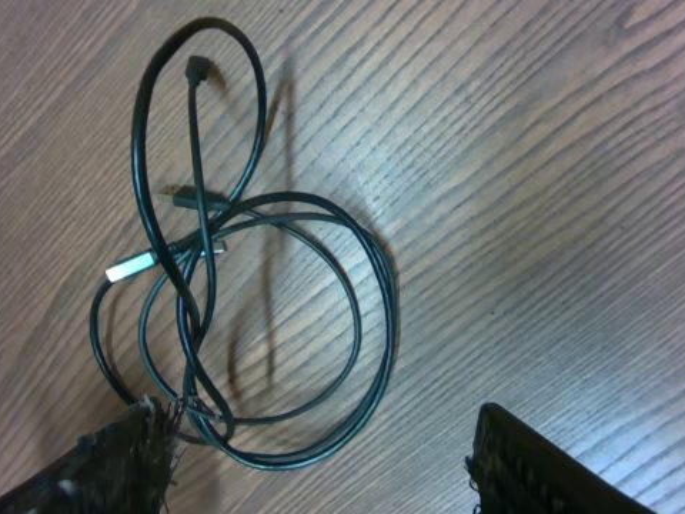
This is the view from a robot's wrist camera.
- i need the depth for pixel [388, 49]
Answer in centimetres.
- Looks like 25.8 cm.
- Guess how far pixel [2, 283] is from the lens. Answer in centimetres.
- I'd say 32.9 cm.
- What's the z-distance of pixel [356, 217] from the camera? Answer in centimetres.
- It's about 27.3 cm away.
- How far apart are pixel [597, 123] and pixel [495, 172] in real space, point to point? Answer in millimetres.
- roughly 55 mm
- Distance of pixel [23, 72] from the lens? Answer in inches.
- 12.0 in from the camera.
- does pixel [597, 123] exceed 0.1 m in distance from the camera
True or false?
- true
